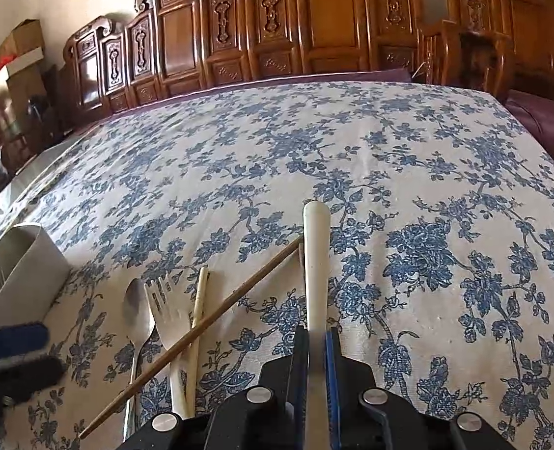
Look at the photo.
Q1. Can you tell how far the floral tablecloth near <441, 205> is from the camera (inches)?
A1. 8.6 in.

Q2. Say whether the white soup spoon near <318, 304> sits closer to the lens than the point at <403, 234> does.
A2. Yep.

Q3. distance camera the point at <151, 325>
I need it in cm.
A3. 18.4 cm.

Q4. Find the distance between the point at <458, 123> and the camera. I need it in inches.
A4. 13.3 in.

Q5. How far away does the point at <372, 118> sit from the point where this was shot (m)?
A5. 0.375 m.

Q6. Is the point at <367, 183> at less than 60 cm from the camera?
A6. Yep.

